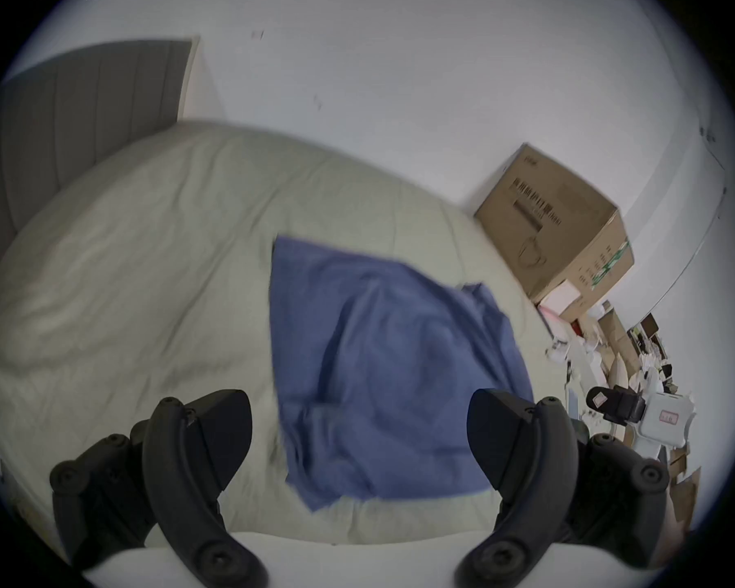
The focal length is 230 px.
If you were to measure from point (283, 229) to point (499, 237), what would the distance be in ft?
3.138

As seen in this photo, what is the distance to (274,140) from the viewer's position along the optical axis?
66.6 centimetres

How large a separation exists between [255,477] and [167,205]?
43.9 cm

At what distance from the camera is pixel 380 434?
0.233 m

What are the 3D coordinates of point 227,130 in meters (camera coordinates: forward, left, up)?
(0.610, 0.511, 0.605)

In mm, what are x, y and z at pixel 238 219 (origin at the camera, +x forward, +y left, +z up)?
(347, 223, 128)

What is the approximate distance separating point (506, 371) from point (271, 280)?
45.0 cm

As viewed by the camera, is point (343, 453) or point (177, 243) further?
point (177, 243)

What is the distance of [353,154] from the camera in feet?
2.832

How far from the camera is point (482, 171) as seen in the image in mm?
947

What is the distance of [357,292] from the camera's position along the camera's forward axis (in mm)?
351

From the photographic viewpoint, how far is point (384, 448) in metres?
0.223

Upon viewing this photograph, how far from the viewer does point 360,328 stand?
311 mm

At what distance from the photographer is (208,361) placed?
20.1 centimetres

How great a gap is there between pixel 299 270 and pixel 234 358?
158 mm

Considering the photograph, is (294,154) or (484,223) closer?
(294,154)

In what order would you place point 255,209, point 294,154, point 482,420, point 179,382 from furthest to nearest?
1. point 294,154
2. point 255,209
3. point 179,382
4. point 482,420

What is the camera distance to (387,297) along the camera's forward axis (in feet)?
1.224

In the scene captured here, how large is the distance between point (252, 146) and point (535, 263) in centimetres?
108.3

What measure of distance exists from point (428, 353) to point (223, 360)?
0.278 meters

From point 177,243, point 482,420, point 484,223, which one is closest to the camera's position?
point 482,420

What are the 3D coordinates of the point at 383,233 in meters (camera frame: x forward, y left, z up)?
(0.523, -0.038, 0.140)
